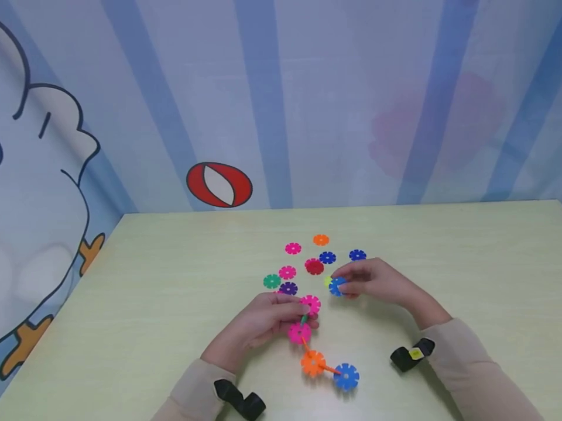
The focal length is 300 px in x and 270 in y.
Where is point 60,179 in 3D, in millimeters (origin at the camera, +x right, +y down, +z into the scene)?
(-383, -60, 541)

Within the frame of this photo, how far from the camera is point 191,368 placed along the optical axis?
380 mm

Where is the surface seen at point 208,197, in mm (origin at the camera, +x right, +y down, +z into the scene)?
(-162, -33, 684)

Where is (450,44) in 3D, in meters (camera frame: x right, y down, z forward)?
(0.251, -0.271, 0.439)

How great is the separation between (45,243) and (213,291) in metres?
0.28

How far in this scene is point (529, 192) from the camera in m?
0.65

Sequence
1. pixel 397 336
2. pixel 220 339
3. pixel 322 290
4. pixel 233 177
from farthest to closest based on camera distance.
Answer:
1. pixel 233 177
2. pixel 322 290
3. pixel 397 336
4. pixel 220 339

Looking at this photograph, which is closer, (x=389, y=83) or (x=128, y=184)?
(x=389, y=83)

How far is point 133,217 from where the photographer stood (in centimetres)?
71.1

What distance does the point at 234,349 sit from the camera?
15.72 inches

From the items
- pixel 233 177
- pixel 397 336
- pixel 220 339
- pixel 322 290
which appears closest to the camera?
pixel 220 339

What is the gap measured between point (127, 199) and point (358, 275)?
541 millimetres

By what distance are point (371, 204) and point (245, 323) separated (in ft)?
1.37

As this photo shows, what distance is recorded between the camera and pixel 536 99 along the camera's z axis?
0.51m

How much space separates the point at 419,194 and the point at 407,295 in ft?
1.07

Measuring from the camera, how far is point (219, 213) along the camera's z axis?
705 mm

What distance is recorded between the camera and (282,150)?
1.940 ft

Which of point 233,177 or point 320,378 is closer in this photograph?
point 320,378

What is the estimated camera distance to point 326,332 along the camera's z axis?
471 mm

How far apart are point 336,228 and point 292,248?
0.373ft

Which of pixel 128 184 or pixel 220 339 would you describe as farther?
pixel 128 184

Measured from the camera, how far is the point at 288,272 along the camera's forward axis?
566mm

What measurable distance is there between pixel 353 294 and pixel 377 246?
0.17 meters
